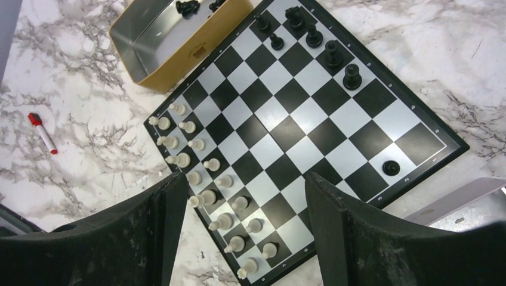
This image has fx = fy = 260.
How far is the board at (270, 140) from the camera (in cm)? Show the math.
Actual size ≈ 27.6 cm
Endpoints: (191, 195), (382, 64)
Size in pixels = √((382 - 191)² + (195 - 64)²) = 232 px
Depth = focal length × actual size / size in pixels = 260 × 27.6 / 232 = 30.9 cm
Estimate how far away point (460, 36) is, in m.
0.263
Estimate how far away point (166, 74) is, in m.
0.358
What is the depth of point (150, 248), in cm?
9.5
